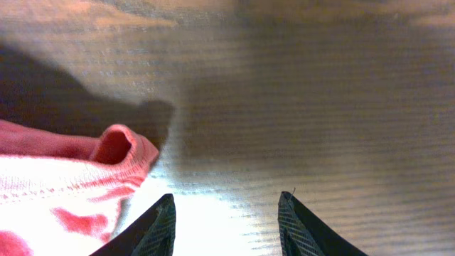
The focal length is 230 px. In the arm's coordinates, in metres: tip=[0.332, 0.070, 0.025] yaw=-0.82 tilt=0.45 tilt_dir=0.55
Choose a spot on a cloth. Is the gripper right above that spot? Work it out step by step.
Cloth: pixel (70, 175)
Where the gripper would land: (219, 189)
Error right in the picture ~ -0.070 m
Error up in the picture ~ 0.012 m
Picture right, in the arm's axes = (cos(yaw), sin(yaw)) = (cos(-0.82), sin(-0.82)) = (0.682, -0.731)
Picture up, in the arm's axes = (-sin(yaw), cos(yaw)) = (0.731, 0.682)
Move = error right * picture right + error up * picture up = -0.070 * (0.682, -0.731) + 0.012 * (0.731, 0.682) = (-0.039, 0.059) m
Goal = tip + move = (0.332, 0.070) + (-0.039, 0.059) = (0.293, 0.129) m
Distance to move = sqrt((-0.039)**2 + 0.059**2) = 0.071 m
Lined up (within 0.02 m)? 0.071 >= 0.02, so no
